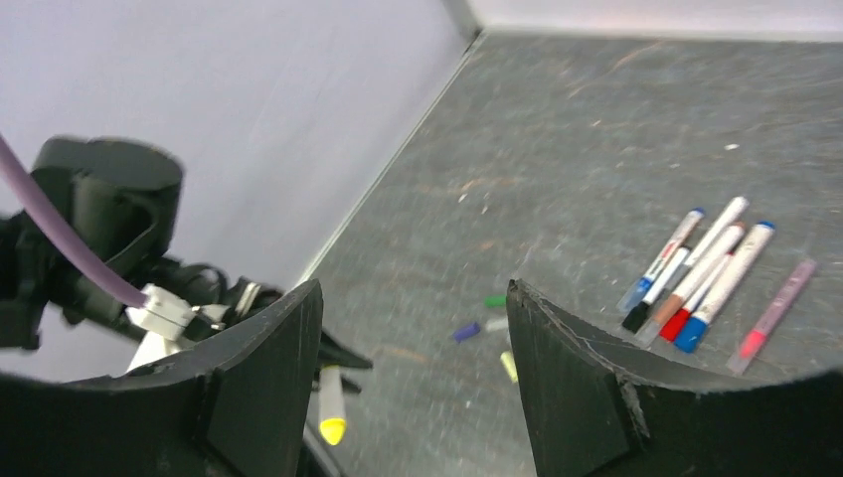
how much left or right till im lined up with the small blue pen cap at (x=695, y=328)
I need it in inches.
Right 9.9 in
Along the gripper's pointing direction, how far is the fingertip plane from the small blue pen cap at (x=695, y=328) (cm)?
~10.0 cm
